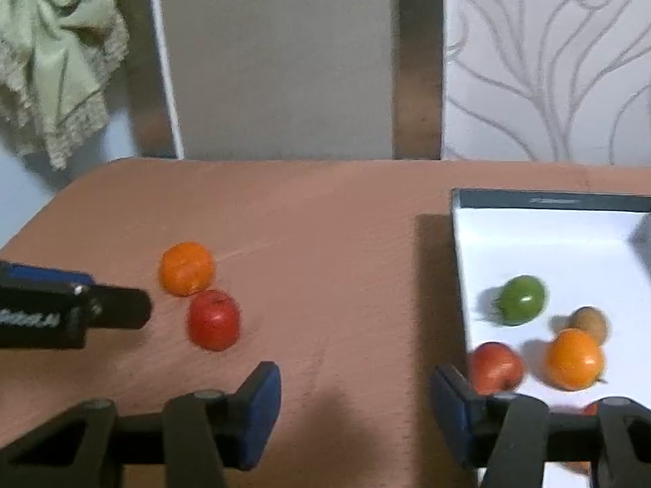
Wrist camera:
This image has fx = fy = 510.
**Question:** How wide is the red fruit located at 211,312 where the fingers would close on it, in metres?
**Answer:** Looks like 0.032 metres.

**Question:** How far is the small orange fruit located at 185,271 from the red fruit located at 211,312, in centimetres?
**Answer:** Just about 5.9 centimetres.

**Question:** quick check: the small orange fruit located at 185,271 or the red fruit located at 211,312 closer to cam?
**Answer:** Should be the red fruit.

